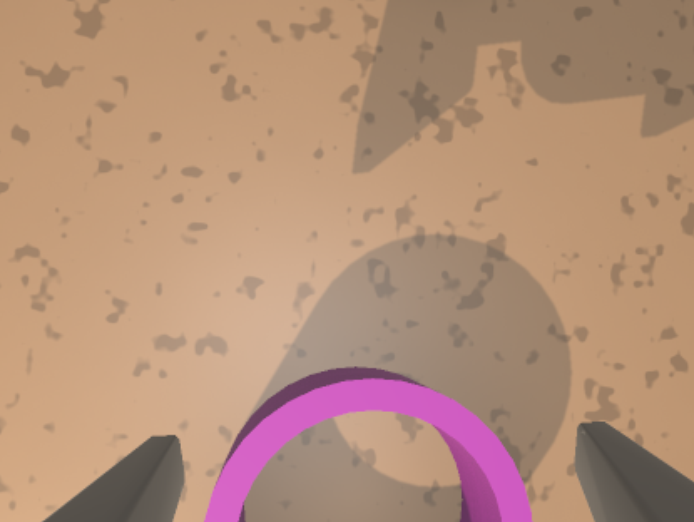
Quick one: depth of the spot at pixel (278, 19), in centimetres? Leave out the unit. 25.4
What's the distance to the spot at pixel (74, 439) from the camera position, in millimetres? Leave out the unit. 237
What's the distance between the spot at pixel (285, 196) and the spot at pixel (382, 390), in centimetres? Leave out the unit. 8.3
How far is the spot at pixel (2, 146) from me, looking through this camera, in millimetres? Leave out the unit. 243
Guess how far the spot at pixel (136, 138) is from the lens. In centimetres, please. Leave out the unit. 24.7
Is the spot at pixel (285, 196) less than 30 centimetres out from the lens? yep
